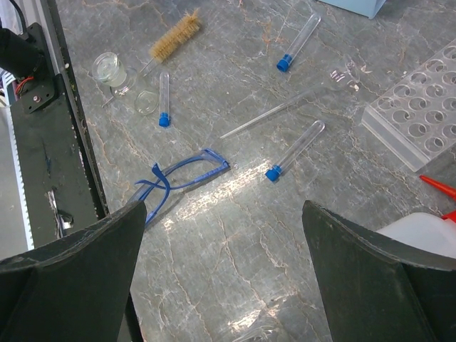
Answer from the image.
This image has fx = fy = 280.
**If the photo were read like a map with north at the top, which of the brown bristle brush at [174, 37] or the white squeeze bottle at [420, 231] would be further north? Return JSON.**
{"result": "the brown bristle brush"}

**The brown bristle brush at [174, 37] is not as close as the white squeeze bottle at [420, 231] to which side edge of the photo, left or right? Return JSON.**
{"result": "right"}

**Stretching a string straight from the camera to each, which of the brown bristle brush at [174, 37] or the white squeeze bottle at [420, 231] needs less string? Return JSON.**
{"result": "the white squeeze bottle"}

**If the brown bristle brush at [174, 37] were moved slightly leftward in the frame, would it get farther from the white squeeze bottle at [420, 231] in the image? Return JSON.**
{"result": "yes"}

